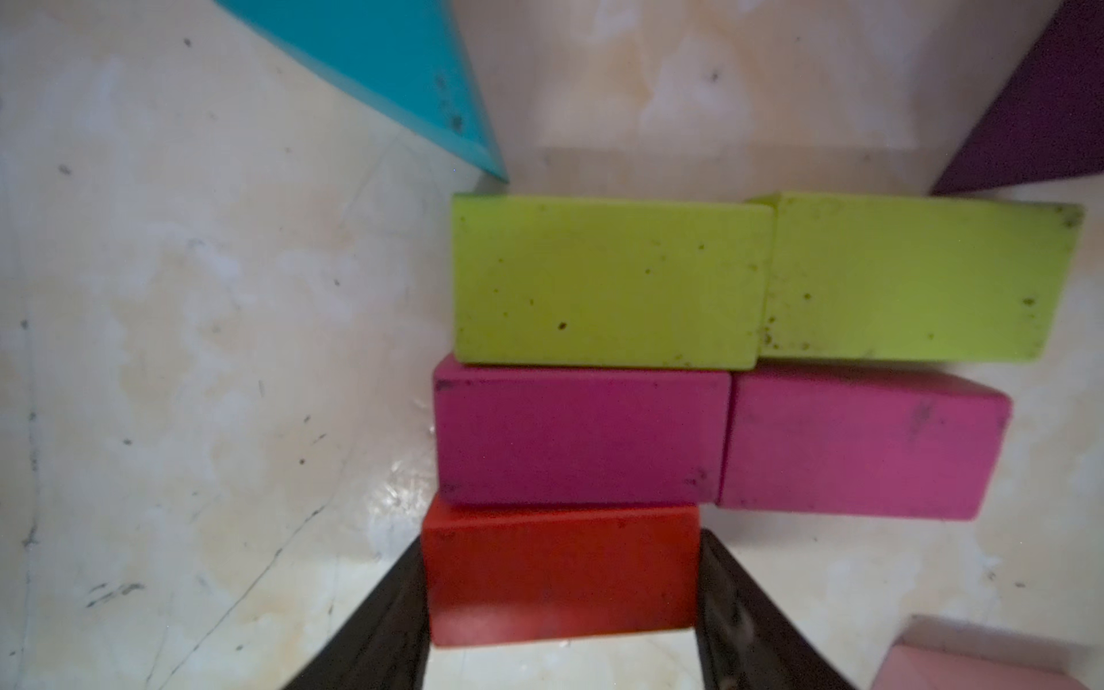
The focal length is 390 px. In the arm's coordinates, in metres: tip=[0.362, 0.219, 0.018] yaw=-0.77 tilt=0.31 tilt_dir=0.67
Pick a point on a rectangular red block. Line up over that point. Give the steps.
Rectangular red block: pixel (526, 573)
Going straight down, the gripper lands at: (556, 560)
Offset right in the image ~ -0.008 m
Offset up in the image ~ 0.005 m, ignoring height (the point only appears below the landing spot because of the viewpoint)
Image right, in the arm's axes = (cos(yaw), sin(yaw)) = (cos(-0.77), sin(-0.77)) = (0.718, -0.696)
Image up, in the arm's axes = (-sin(yaw), cos(yaw)) = (0.696, 0.718)
Move = offset right * image right + offset up * image up = -0.008 * (0.718, -0.696) + 0.005 * (0.696, 0.718) = (-0.002, 0.009) m
Target = tip + move = (0.362, 0.219) + (-0.002, 0.009) = (0.360, 0.228) m
Length of the move = sqrt((-0.002)**2 + 0.009**2) = 0.009 m
Lined up already (within 0.02 m)? 0.009 < 0.02, so yes
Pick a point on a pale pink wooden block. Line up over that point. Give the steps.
Pale pink wooden block: pixel (929, 664)
Going straight down, the gripper lands at: (556, 560)
Offset right in the image ~ 0.103 m
Offset up in the image ~ -0.034 m
Image right, in the arm's axes = (cos(yaw), sin(yaw)) = (cos(-0.77), sin(-0.77)) = (0.718, -0.696)
Image up, in the arm's axes = (-sin(yaw), cos(yaw)) = (0.696, 0.718)
Move = offset right * image right + offset up * image up = 0.103 * (0.718, -0.696) + (-0.034) * (0.696, 0.718) = (0.050, -0.096) m
Target = tip + move = (0.362, 0.219) + (0.050, -0.096) = (0.412, 0.123) m
Length of the move = sqrt(0.050**2 + (-0.096)**2) = 0.108 m
Lined up already (within 0.02 m)? 0.108 >= 0.02, so no
